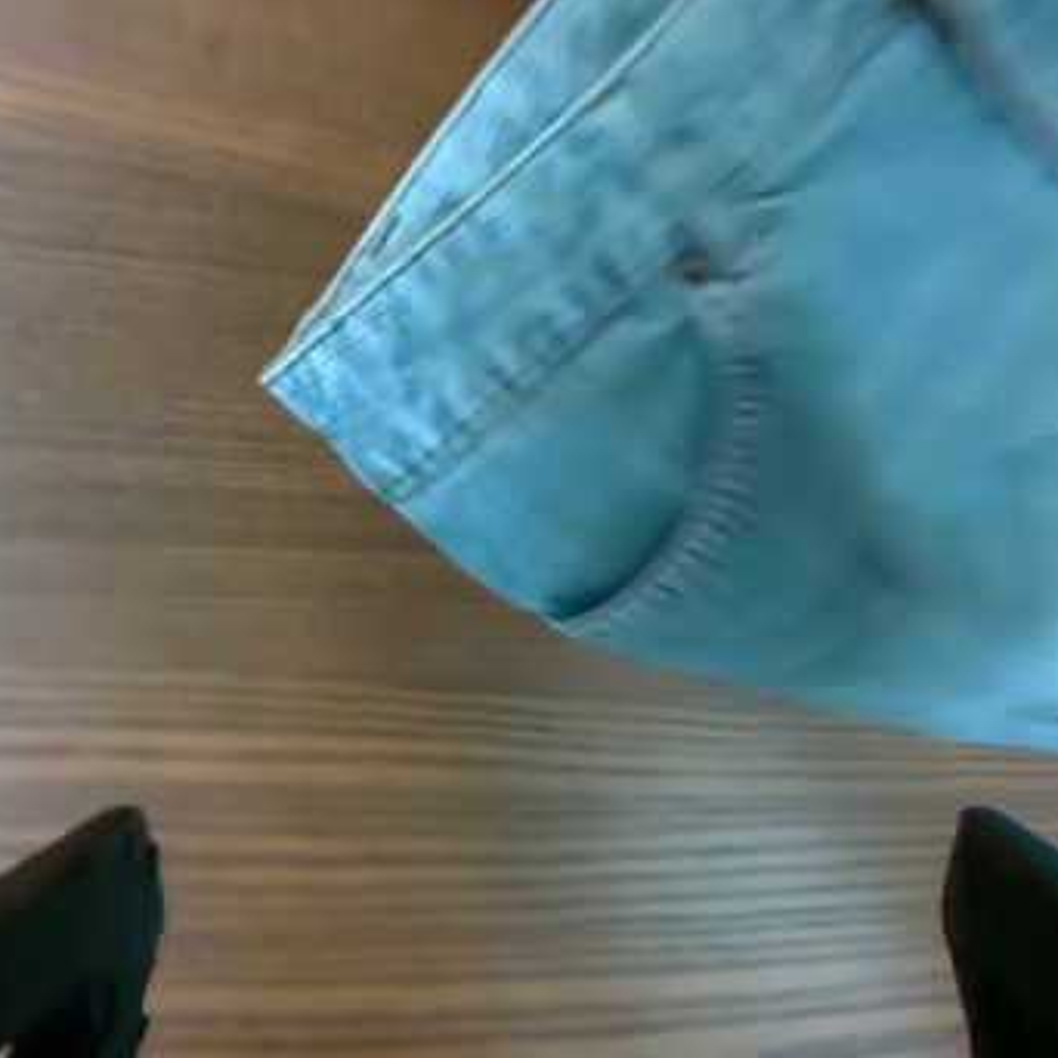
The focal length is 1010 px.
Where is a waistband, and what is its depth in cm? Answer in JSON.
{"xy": [425, 344], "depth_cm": 24.4}
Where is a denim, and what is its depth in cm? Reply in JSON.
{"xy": [858, 348], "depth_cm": 28.2}
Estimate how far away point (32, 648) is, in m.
0.232
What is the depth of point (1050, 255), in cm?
29.8
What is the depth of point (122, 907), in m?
0.087
